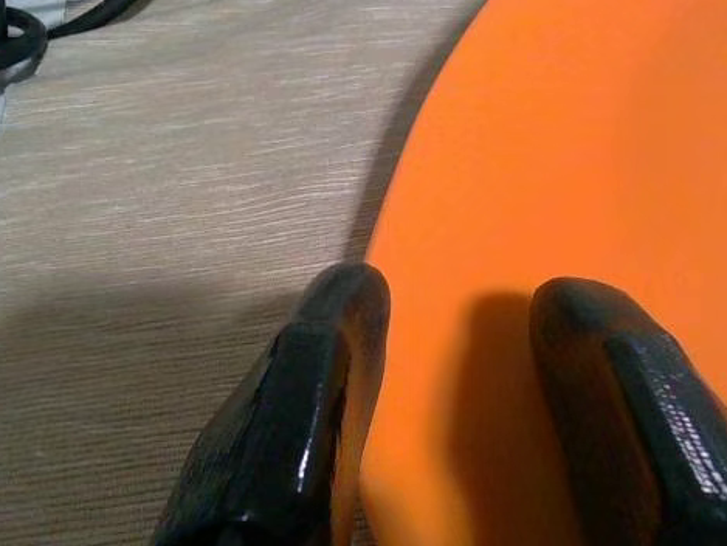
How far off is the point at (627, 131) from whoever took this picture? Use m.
0.123 m
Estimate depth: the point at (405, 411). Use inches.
3.8 in
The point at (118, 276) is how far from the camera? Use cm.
14.9 cm
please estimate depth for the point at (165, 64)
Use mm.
224 mm
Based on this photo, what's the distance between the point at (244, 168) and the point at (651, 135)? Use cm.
10.3 cm
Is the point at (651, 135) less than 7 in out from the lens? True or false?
True
